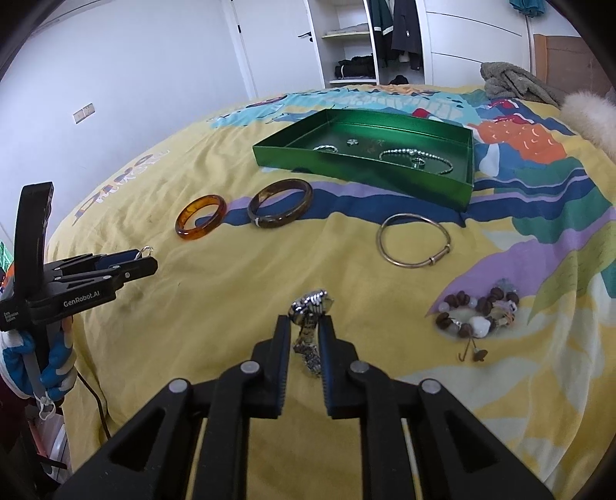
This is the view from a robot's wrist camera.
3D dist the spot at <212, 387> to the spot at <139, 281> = 0.233 meters
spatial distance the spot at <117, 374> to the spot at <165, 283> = 0.114 meters
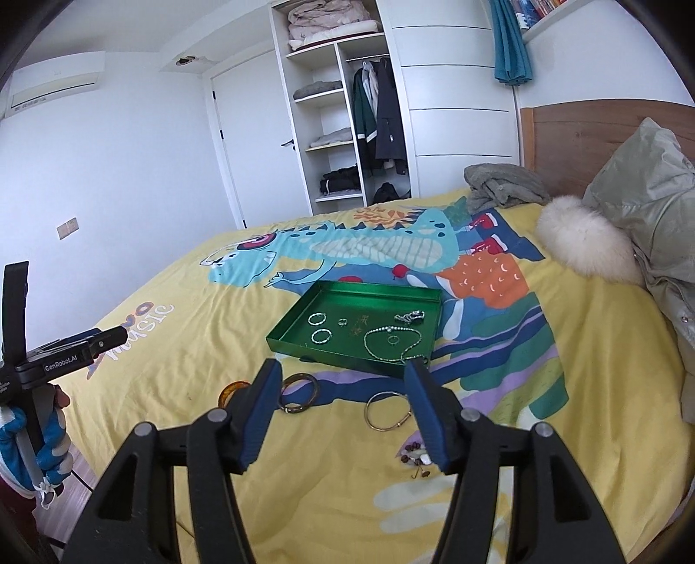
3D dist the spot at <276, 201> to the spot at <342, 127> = 0.968 meters
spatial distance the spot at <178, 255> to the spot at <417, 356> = 2.266 meters
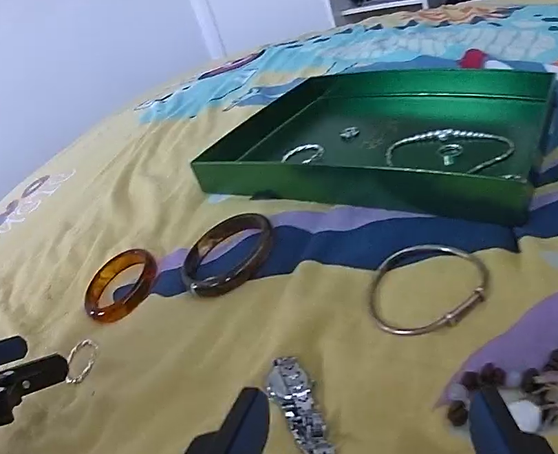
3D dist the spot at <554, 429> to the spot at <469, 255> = 0.123 meters
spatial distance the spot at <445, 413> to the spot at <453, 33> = 0.692 meters
